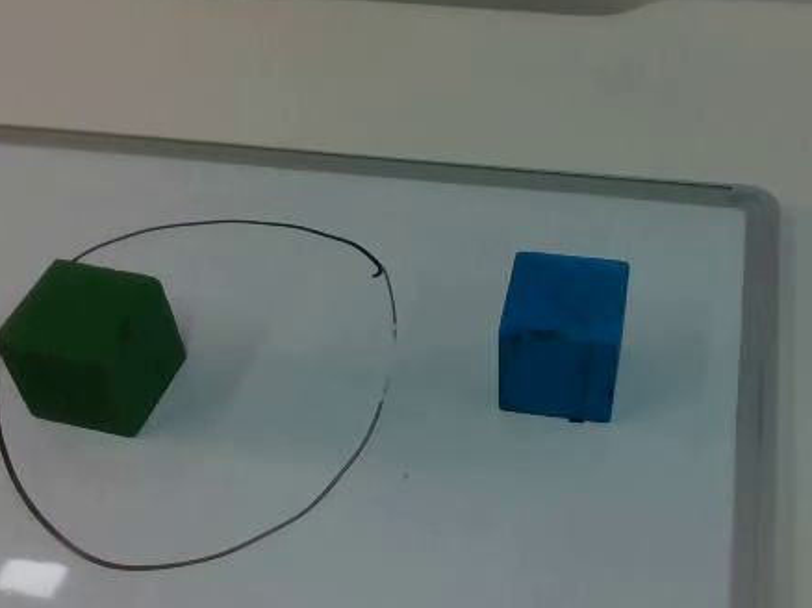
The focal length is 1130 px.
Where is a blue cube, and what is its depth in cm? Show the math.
Location: (566, 336)
Opposite edges: (550, 415), (570, 257)
Span in the image = sqrt((570 - 550)^2 + (415 - 257)^2) = 159 px
True span ≈ 6.8 cm
Depth = focal length * true span / span in the image = 1130 * 6.8 / 159 = 48.3 cm
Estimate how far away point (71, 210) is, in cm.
58.6
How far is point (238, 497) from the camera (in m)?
0.464
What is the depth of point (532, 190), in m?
0.594
